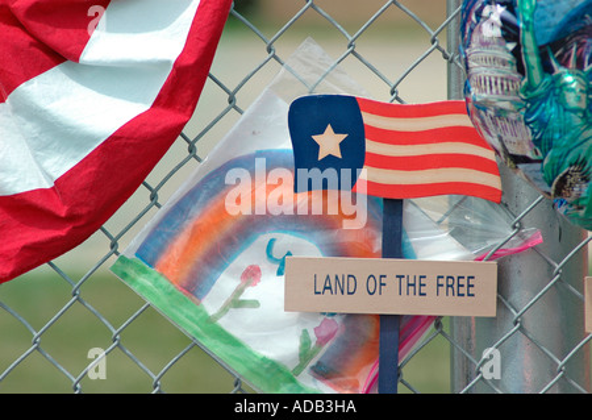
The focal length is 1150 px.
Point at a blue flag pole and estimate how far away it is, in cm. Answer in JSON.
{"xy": [390, 319], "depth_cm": 105.1}
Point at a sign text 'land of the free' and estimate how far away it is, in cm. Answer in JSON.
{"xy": [391, 286], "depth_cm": 103.8}
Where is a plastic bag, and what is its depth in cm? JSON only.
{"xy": [254, 245], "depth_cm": 106.7}
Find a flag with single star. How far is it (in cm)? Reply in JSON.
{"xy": [391, 148], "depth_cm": 104.2}
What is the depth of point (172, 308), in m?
1.07
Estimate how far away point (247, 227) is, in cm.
106.7
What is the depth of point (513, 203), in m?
1.07
